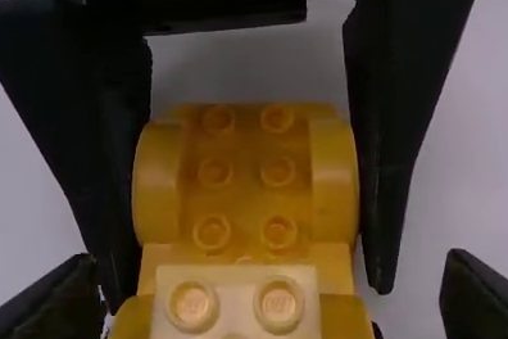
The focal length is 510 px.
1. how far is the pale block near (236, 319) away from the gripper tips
1.1 centimeters
